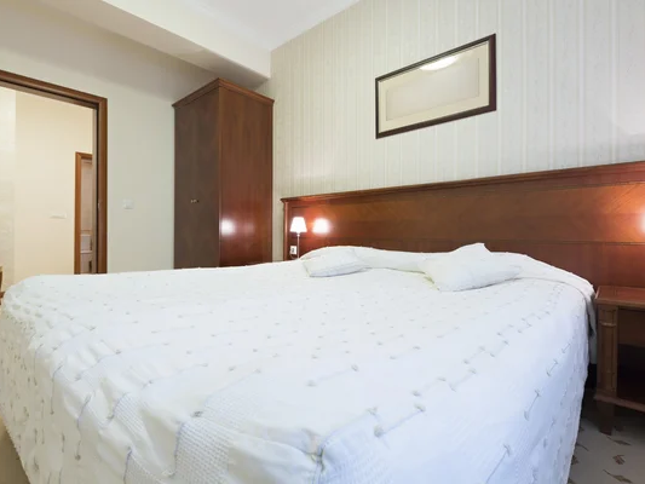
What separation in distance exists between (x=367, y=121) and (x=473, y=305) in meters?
2.13

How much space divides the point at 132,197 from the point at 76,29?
1.51 m

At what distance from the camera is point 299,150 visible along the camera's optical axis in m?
3.43

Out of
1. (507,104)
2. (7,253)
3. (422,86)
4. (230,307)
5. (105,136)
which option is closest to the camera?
(230,307)

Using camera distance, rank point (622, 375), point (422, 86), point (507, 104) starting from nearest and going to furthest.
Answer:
point (622, 375) → point (507, 104) → point (422, 86)

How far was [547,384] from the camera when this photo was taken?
2.56 feet

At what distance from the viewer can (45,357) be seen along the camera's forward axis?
0.83 meters

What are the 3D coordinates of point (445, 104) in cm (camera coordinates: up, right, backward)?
(97, 87, -240)

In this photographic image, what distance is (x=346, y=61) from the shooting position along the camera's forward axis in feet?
9.95

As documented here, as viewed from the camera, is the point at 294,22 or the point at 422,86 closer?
the point at 422,86

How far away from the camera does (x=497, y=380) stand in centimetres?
63

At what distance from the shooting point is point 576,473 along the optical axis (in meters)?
1.22

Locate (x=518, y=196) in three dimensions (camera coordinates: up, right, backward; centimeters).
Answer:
(27, 117, -201)

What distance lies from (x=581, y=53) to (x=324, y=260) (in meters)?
1.86

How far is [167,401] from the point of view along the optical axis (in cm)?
53

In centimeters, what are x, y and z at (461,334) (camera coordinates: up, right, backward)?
(-22, 33, -81)

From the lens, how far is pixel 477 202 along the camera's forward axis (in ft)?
7.11

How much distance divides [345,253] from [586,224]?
1.33m

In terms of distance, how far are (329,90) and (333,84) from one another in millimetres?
61

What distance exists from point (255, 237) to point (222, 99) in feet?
4.35

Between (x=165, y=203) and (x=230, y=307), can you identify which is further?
(x=165, y=203)

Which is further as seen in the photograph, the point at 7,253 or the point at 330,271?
the point at 7,253

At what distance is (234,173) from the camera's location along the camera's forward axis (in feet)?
10.7
